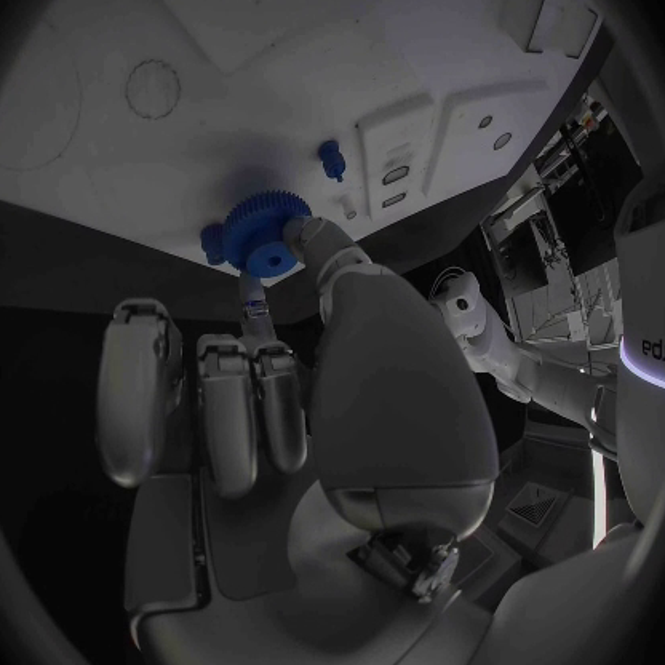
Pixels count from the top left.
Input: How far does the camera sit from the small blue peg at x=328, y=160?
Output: 11.6 cm
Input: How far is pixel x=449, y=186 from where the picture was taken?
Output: 21.3 cm
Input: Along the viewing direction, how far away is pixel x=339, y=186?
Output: 16.0 cm
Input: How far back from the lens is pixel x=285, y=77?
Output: 6.7 cm
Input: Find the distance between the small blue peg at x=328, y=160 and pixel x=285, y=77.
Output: 5.2 cm
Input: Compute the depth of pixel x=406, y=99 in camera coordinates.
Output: 9.7 cm
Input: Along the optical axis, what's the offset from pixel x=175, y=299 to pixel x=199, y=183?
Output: -11.9 cm
